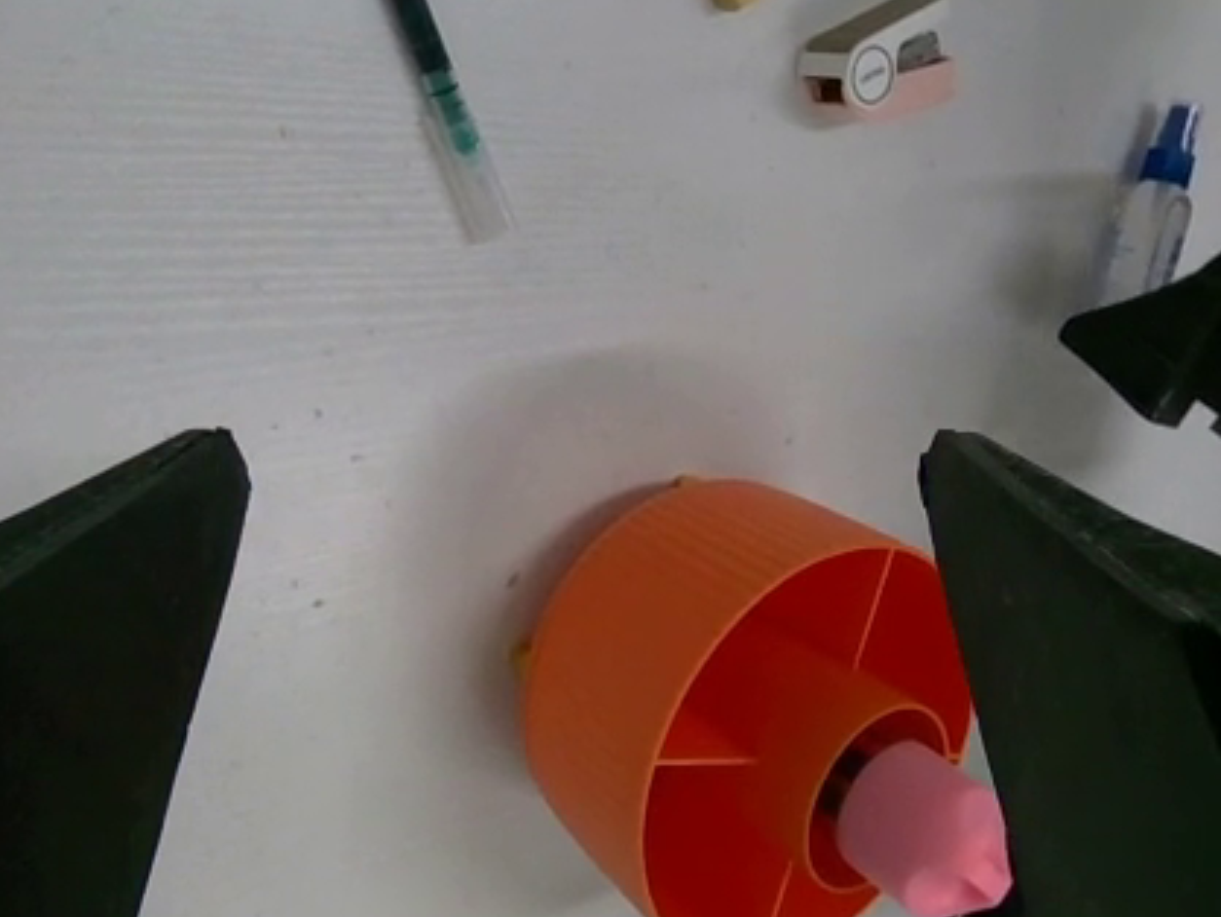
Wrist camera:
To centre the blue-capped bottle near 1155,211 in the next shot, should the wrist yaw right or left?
right
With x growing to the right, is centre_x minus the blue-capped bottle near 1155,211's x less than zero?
yes
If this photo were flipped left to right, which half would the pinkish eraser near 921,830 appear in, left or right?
left
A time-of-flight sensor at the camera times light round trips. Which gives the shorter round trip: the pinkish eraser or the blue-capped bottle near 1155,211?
the pinkish eraser
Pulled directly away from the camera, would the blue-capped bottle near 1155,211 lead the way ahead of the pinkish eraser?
yes
